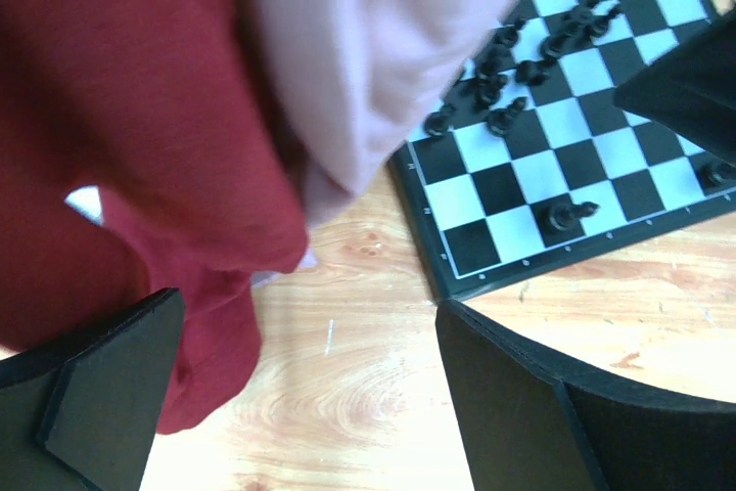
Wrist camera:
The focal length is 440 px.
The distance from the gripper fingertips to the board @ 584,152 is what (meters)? About 0.260 meters from the board @ 584,152.
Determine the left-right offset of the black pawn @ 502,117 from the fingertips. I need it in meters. 0.128 meters to the right or so.
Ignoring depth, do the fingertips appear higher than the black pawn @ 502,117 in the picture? No.
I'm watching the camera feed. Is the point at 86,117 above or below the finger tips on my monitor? The point at 86,117 appears above the finger tips in the frame.
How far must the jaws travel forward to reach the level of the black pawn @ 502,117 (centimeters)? It's 18.1 centimeters.
